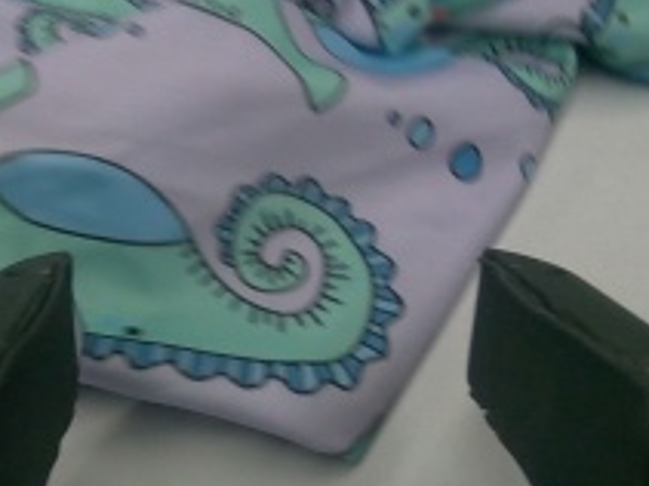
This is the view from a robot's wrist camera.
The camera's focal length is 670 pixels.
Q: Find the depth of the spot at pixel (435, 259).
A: 0.124 meters.
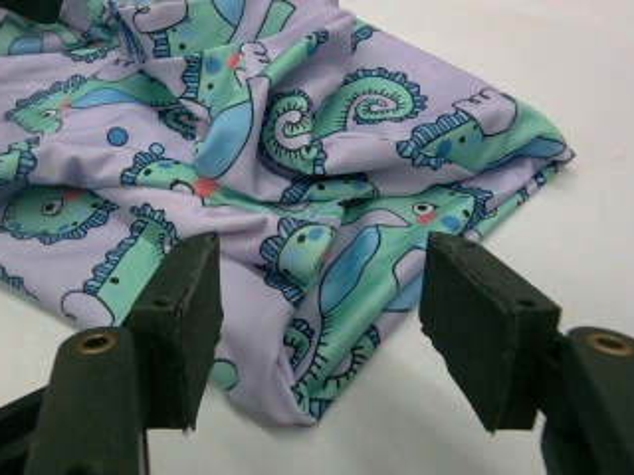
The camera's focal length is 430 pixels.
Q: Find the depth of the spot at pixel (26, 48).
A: 0.236 meters.
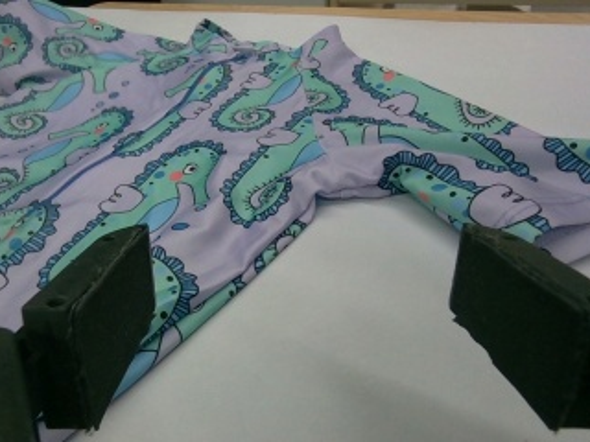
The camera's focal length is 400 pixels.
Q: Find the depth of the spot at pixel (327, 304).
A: 0.160 meters.
